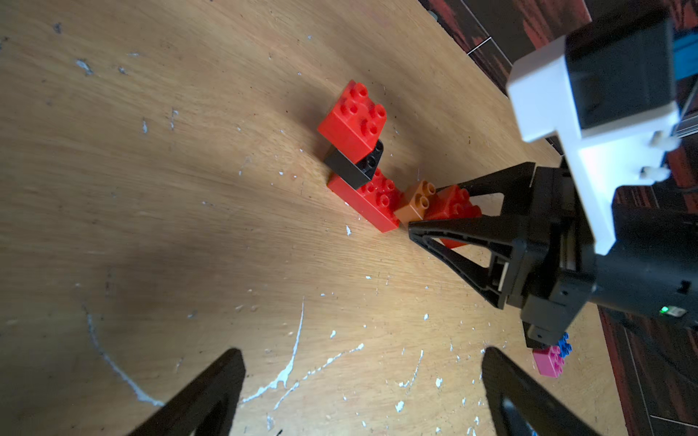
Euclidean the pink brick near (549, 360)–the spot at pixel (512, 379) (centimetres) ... 35
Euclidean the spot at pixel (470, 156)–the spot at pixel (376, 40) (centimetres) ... 20
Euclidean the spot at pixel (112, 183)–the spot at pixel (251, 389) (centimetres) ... 12
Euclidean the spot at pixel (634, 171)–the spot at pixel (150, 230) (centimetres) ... 22
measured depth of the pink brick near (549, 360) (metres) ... 0.33
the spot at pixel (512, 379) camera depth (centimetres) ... 8
